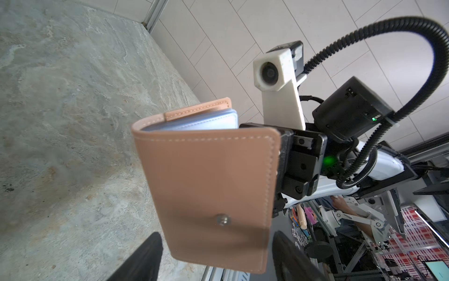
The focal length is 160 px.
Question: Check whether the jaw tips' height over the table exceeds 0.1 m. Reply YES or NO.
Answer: YES

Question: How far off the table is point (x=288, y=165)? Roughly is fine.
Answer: 0.27 m

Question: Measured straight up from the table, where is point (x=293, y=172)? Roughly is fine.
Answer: 0.27 m

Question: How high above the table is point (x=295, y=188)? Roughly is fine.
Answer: 0.27 m

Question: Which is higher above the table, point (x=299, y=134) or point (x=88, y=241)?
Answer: Point (x=299, y=134)

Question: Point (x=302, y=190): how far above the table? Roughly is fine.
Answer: 0.27 m

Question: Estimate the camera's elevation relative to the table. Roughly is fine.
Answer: 0.32 m

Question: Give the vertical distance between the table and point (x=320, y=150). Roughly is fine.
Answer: 0.31 m

